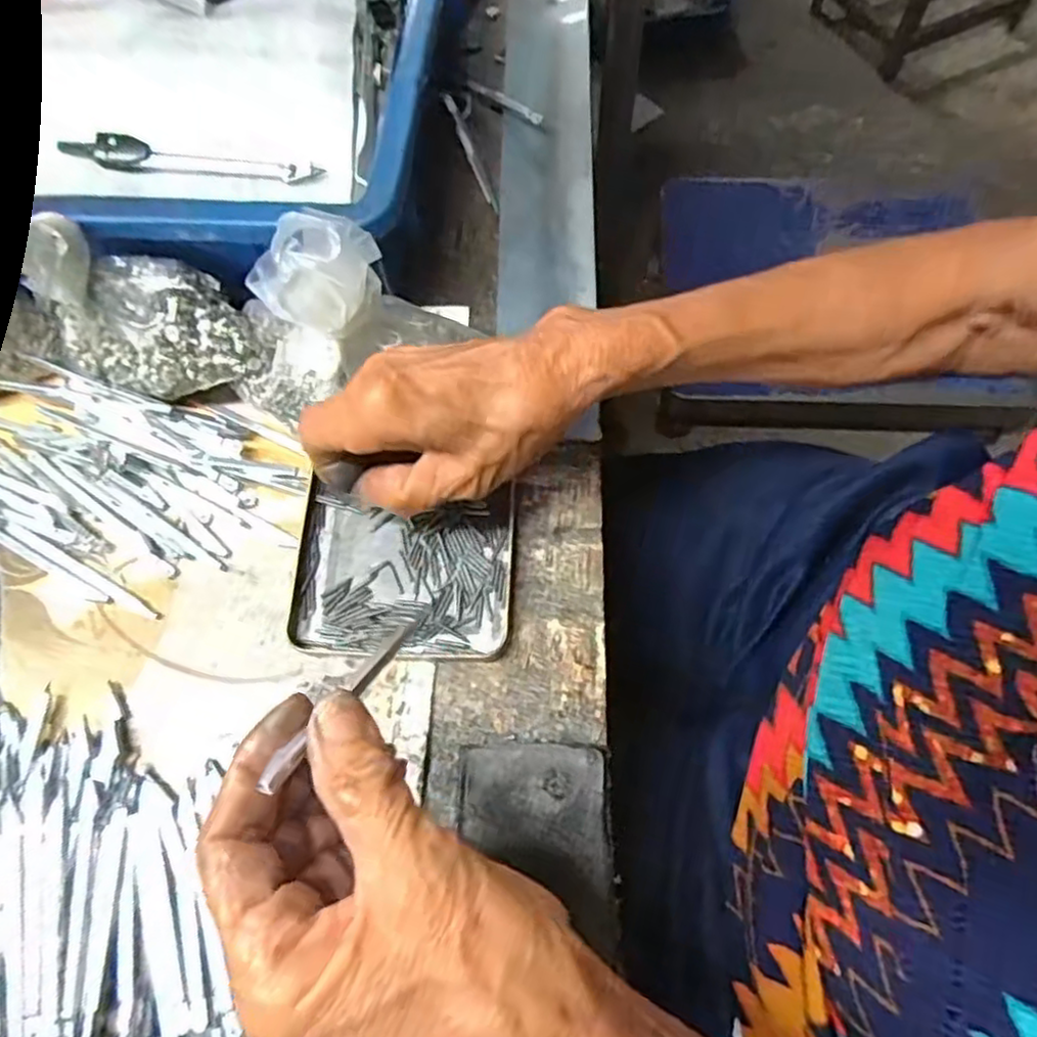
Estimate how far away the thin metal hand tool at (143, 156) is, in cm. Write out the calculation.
Opposite edges: (58, 142), (315, 180)
True span parallel to the image plane ≈ 11.8 cm
Span in pixels = √((315 - 58)² + (180 - 142)²) = 260 px
Focal length ≈ 700 px
Depth = focal length · true span / span in pixels = 700 · 11.8 / 260 = 31.8 cm
